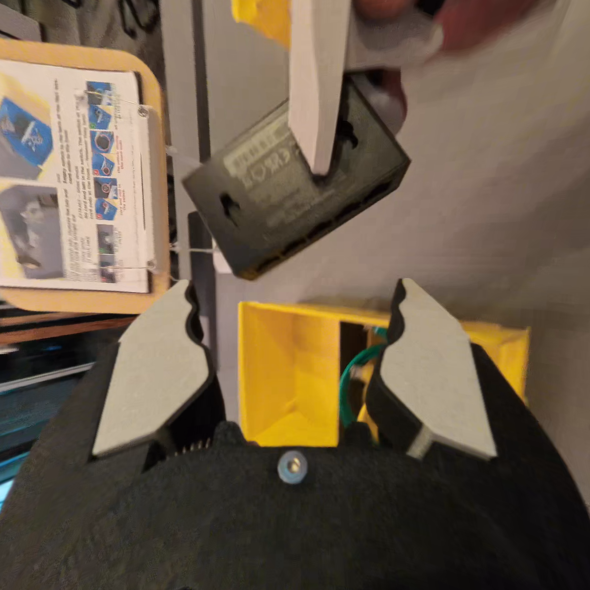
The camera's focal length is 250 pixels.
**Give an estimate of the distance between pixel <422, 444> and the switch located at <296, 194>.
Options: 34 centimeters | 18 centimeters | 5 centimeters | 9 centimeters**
9 centimeters

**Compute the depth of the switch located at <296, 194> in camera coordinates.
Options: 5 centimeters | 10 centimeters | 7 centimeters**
10 centimeters

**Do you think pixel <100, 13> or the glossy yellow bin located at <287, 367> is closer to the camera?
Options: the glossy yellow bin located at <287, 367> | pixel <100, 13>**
the glossy yellow bin located at <287, 367>

